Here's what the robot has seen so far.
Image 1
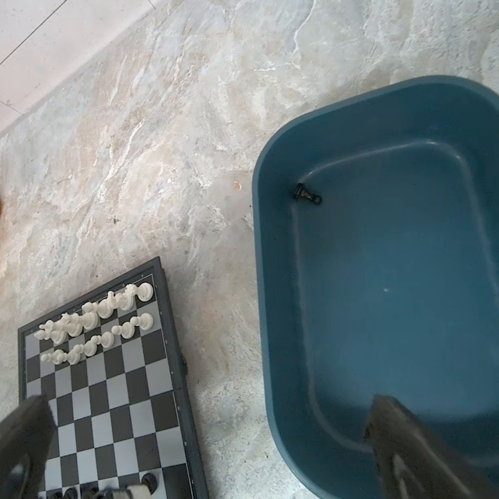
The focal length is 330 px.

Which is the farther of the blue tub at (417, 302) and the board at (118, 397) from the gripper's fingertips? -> the board
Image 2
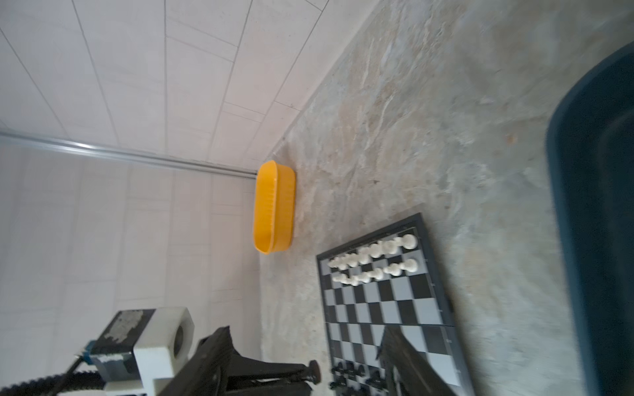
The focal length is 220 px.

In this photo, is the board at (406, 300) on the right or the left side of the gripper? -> right
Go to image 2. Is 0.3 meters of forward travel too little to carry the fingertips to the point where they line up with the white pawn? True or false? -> false
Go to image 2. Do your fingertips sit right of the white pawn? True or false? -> false
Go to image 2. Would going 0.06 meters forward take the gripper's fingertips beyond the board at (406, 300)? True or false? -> false
